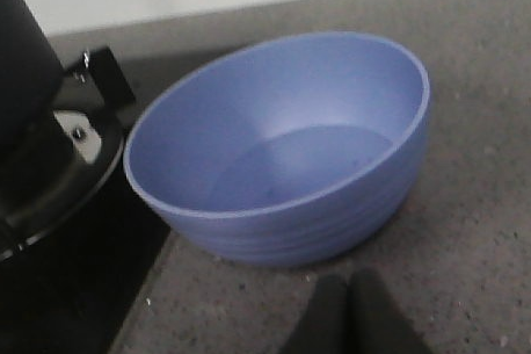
From the image, the width of the light-blue ribbed bowl is estimated at 14.0 cm.
